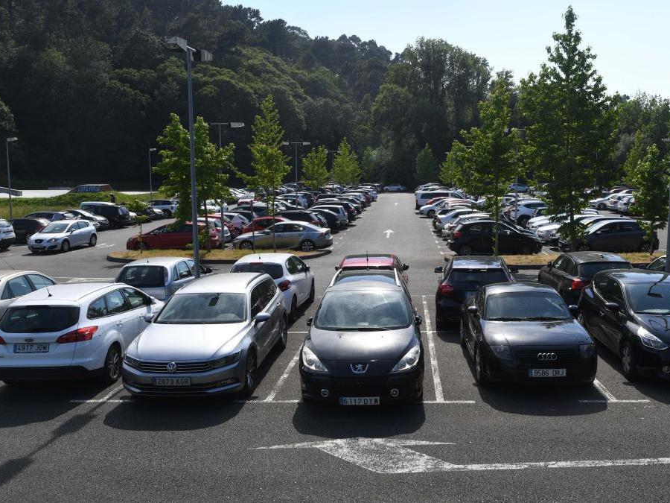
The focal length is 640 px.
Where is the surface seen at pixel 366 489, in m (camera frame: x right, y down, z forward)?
(0.33, 2.45, 6.63)

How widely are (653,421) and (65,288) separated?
30.9ft

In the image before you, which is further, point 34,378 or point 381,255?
point 381,255

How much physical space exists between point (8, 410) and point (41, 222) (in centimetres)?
2998

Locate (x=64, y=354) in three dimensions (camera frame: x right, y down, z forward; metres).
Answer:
(-4.05, 1.54, 9.93)

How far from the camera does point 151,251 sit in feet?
95.8

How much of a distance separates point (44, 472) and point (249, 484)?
2410 mm

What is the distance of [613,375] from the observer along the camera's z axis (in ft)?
34.4

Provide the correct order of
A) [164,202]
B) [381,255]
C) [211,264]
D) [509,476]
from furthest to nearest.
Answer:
1. [164,202]
2. [211,264]
3. [381,255]
4. [509,476]

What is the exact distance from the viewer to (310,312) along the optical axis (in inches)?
647

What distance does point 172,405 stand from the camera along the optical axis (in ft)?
31.5

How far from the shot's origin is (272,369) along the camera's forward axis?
37.4ft

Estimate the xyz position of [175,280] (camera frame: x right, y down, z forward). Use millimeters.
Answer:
(-3759, 687, 15445)

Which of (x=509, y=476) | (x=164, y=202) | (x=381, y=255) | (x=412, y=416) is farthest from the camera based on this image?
(x=164, y=202)

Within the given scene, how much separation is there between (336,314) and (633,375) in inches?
190

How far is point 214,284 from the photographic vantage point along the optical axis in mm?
11440

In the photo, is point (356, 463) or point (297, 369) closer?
point (356, 463)

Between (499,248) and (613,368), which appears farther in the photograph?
(499,248)

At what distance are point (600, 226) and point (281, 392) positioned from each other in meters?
21.4

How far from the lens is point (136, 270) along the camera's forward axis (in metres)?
15.4

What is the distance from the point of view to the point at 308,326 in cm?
1020

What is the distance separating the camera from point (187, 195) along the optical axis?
91.4 feet

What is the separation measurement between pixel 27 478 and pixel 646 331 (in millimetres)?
8810
